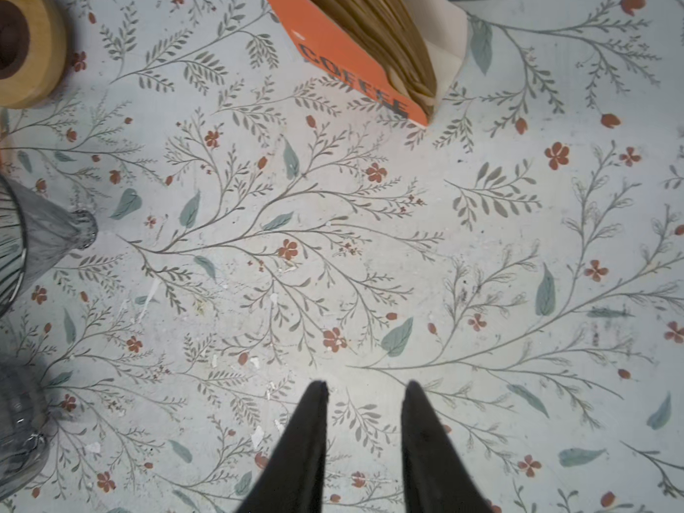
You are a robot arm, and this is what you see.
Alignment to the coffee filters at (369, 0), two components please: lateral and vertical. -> 0.5 centimeters to the right; 10.1 centimeters up
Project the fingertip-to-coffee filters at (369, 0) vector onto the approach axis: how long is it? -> 12.8 centimeters
